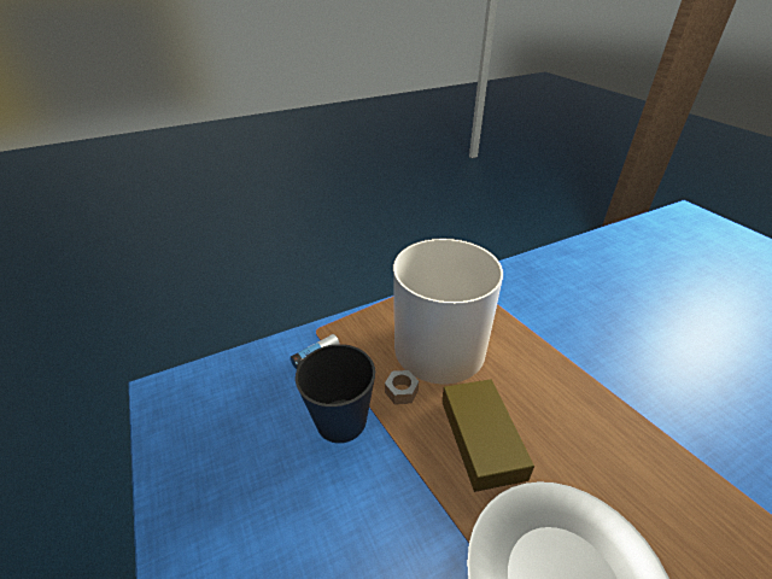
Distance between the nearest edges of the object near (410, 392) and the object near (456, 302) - 10 millimetres
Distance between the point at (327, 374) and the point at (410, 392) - 107 millimetres
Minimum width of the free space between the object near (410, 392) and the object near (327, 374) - 34 millimetres
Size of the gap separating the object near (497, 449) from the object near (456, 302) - 26 millimetres
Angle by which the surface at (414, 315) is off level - 89°
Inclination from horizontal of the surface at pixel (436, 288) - 89°
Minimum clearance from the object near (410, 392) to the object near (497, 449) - 34 millimetres
